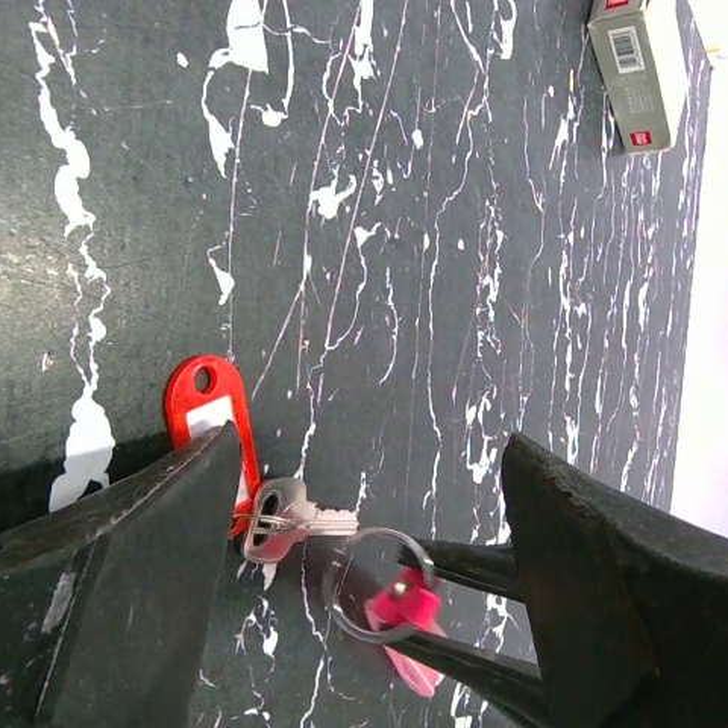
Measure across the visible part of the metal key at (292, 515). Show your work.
Actual span ≈ 1.9 cm
Endpoints: (279, 479), (301, 539)
Apparent span = √((301 - 279)² + (539 - 479)²) = 64 px
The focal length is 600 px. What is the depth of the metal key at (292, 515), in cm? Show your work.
Distance = focal length · actual span / apparent span = 600 · 1.9 / 64 = 17.8 cm
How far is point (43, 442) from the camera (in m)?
0.12
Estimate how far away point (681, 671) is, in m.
0.06
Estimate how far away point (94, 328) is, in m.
0.12
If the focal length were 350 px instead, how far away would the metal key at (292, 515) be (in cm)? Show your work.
Distance = focal length · actual span / apparent span = 350 · 1.9 / 64 = 10.4 cm
